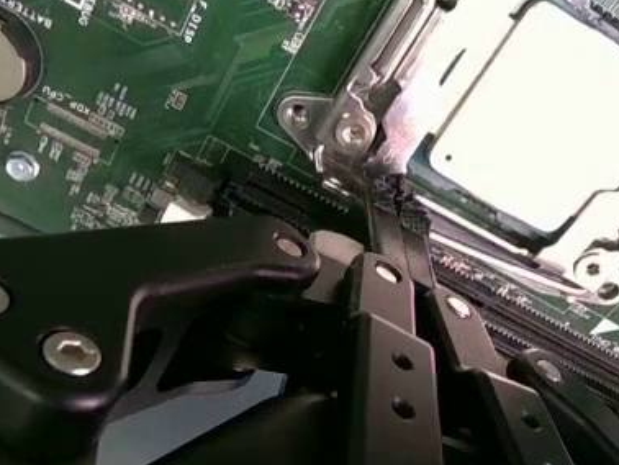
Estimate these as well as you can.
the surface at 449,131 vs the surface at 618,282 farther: the surface at 618,282
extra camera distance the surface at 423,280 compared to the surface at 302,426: 4.6cm
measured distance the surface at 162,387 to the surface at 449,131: 8.2cm
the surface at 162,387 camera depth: 10.0cm
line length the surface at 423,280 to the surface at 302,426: 5.4cm
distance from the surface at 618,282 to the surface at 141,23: 13.3cm
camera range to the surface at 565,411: 10.5cm
